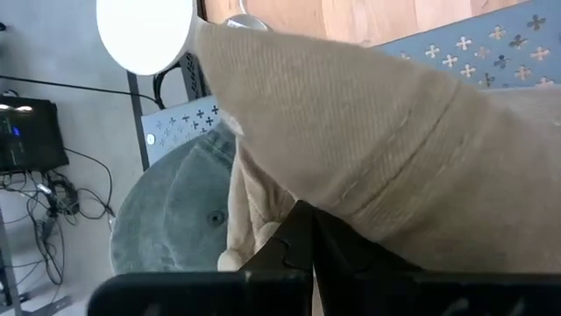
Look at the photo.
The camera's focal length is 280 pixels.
pixel x=17, y=133 or pixel x=372, y=119 farther away ... Pixel x=17, y=133
distant one of pixel x=233, y=86, pixel x=24, y=217 ... Pixel x=24, y=217
farther from viewpoint pixel x=86, y=220 vs pixel x=326, y=206 ... Pixel x=86, y=220
pixel x=388, y=187 observed depth ... 6.7 cm
pixel x=388, y=187 distance from pixel x=372, y=119 ... 1.7 cm
estimated 3D distance, pixel x=326, y=206 to pixel x=17, y=133 ... 237.1 cm
